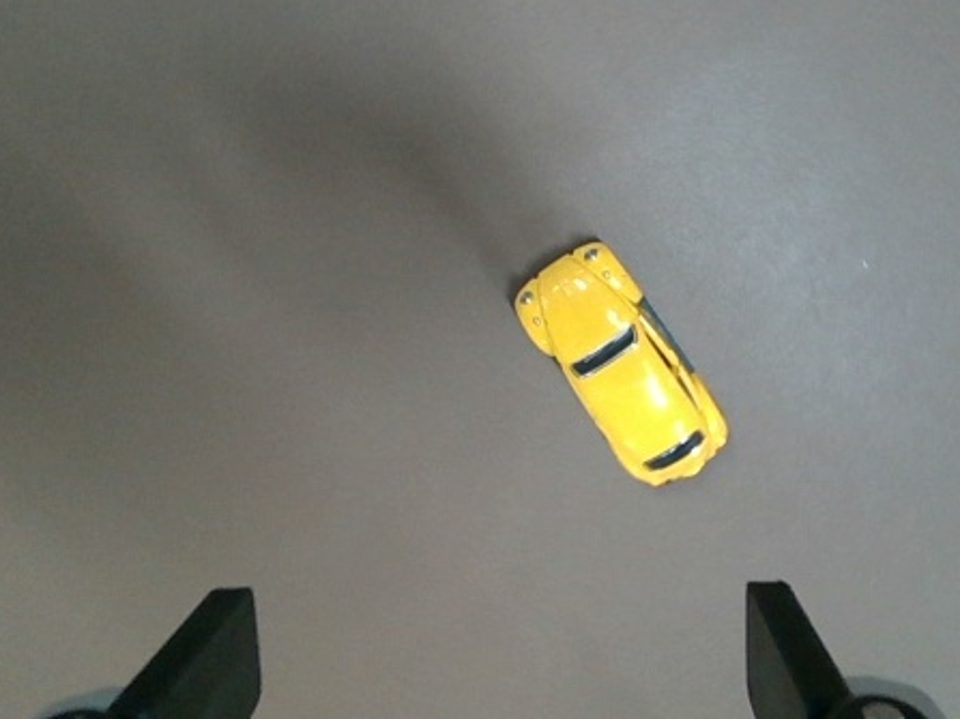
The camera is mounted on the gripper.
Q: longest dimension the yellow beetle car
A: The actual length of the yellow beetle car is close to 0.100 m.
Q: Planning a pinch grasp on the yellow beetle car: how wide is it?
A: The real-world width of the yellow beetle car is close to 0.041 m.
Q: Compute the depth of the yellow beetle car in camera coordinates.
A: From the viewpoint of this photo, the yellow beetle car is 0.301 m away.
